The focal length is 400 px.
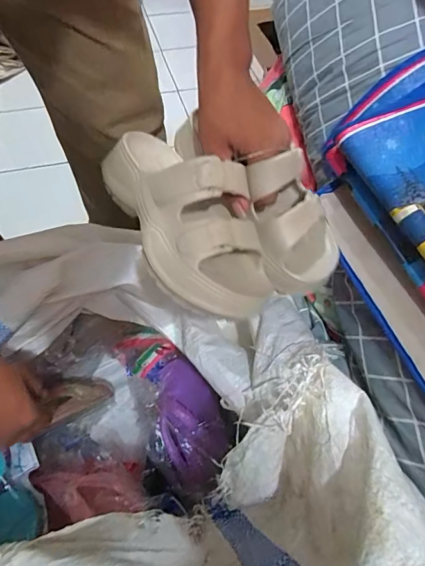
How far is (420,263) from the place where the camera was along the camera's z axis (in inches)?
14.13

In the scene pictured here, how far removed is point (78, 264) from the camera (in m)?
0.54

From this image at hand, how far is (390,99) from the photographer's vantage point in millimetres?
446

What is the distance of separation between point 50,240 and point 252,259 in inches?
11.71

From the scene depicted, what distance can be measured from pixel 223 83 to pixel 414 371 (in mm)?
316

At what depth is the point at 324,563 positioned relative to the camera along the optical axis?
12.58 inches

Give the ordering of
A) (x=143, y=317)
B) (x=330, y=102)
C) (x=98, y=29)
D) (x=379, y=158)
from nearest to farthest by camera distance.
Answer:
(x=379, y=158) → (x=98, y=29) → (x=330, y=102) → (x=143, y=317)

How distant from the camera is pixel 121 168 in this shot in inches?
14.54

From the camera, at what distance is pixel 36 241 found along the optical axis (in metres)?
0.52

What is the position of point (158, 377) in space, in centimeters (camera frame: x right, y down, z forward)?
(-9.4, 16.4, 69.0)

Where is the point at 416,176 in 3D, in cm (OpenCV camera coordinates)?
(18.6, -9.7, 36.5)

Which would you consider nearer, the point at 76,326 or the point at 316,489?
the point at 316,489

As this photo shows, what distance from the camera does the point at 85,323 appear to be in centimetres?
65.9

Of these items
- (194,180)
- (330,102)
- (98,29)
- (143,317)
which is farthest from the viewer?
(143,317)

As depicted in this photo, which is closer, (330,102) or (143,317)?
(330,102)

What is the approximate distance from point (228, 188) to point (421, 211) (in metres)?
0.17

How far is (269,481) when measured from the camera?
1.324 ft

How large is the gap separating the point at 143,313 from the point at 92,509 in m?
0.28

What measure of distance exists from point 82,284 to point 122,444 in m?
0.35

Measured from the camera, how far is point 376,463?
302mm

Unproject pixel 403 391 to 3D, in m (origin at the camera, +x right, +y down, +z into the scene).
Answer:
(0.188, 0.107, 0.393)

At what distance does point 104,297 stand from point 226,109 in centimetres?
37.5
